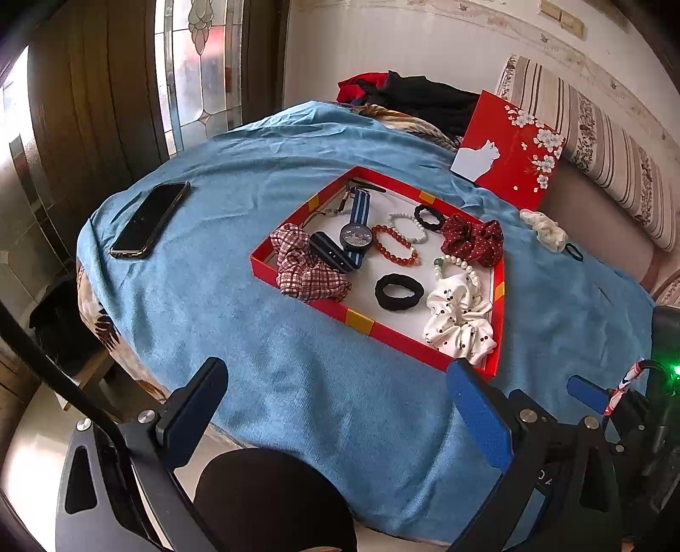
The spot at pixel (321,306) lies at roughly 24.0 centimetres from the camera.
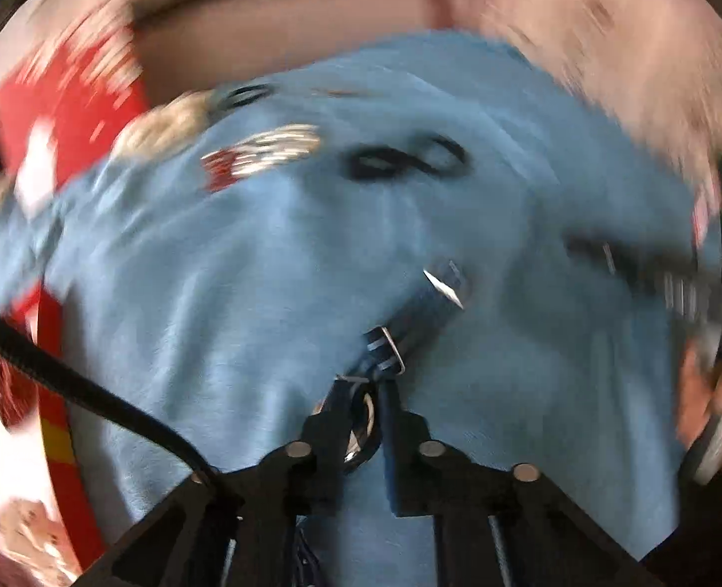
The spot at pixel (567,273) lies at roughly 18.0 centimetres from the camera.
